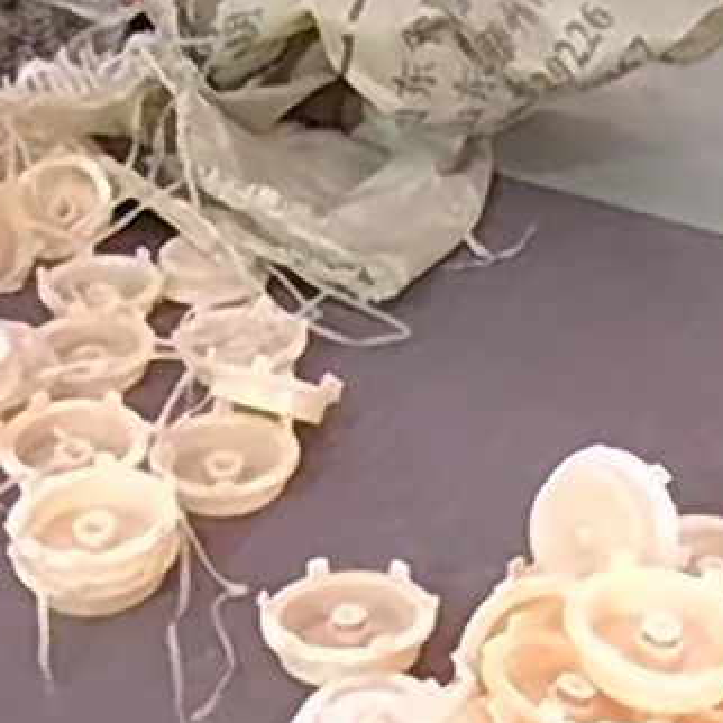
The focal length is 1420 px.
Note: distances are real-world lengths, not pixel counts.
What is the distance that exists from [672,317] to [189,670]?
1.064 ft

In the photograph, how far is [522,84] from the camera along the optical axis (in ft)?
2.42

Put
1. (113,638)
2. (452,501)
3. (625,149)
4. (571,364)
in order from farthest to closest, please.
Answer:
1. (625,149)
2. (571,364)
3. (452,501)
4. (113,638)

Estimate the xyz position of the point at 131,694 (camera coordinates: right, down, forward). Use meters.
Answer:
(-0.076, 0.110, 0.484)

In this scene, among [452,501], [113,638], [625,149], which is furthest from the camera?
[625,149]

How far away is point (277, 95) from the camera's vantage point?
79.4 cm

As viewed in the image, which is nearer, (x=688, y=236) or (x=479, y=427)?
(x=479, y=427)

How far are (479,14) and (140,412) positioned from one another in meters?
0.27

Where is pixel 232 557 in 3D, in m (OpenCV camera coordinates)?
(-0.048, 0.073, 0.540)

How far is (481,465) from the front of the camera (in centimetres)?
59.6

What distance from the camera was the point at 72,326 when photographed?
2.168ft

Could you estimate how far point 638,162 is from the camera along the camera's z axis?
938 millimetres

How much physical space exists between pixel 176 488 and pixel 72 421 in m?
0.07

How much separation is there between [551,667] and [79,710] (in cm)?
15.6

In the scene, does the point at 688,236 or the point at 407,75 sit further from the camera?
the point at 688,236

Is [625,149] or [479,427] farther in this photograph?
[625,149]

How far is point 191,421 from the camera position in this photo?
59.6cm

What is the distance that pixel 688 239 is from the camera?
79.9 centimetres

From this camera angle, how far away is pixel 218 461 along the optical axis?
582mm

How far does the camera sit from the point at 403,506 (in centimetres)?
56.9

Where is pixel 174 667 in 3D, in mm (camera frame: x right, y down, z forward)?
(-63, 103, 494)

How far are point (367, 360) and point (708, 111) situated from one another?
1.394 ft

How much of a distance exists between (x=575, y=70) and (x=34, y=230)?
28.9cm
